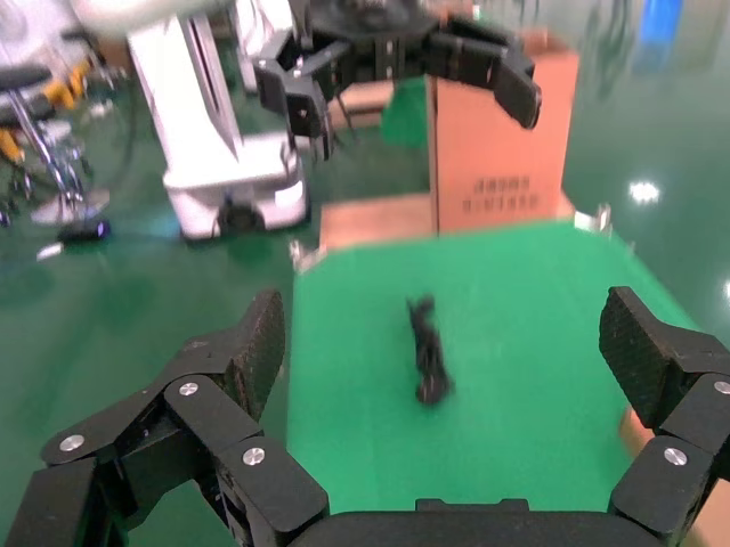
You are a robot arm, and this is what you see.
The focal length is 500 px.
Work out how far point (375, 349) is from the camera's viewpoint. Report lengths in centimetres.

66.4

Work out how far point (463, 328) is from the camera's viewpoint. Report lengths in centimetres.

67.0

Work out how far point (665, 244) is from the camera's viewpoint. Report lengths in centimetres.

74.8

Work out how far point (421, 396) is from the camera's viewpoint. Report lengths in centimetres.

58.9

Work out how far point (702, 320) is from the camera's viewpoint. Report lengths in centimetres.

62.3

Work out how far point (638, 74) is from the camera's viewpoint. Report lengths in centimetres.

128.1

